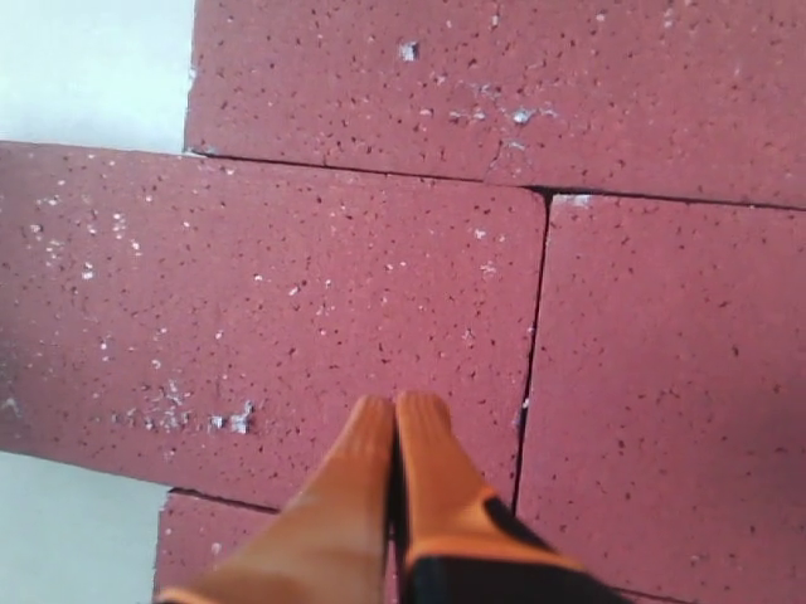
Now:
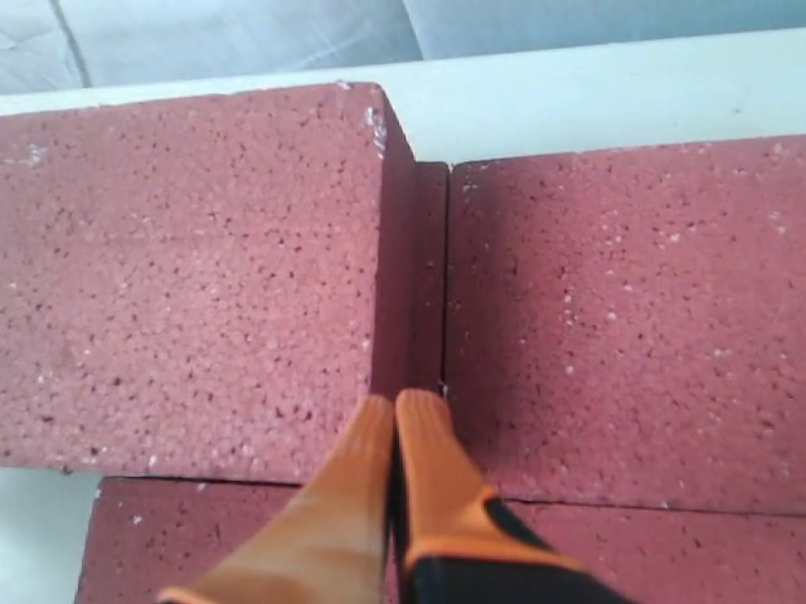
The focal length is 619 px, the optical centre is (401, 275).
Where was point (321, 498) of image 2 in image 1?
on the gripper
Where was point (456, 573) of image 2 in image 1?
on the gripper
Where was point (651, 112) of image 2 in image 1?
out of view
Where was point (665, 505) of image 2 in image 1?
out of view
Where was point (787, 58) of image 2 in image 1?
out of view
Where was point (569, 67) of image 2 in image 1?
out of view
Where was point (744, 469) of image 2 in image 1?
out of view
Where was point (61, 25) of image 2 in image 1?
out of view
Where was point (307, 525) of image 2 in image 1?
on the gripper
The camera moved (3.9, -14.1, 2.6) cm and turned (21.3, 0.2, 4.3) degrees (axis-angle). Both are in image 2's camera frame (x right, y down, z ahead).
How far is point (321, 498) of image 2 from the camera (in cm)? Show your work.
Match in image 1: it moves with the camera, so can't triangulate
Depth by eye ≈ 7.9 cm
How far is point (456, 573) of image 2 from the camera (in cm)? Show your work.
Match in image 1: it moves with the camera, so can't triangulate
Depth by eye ≈ 6.3 cm
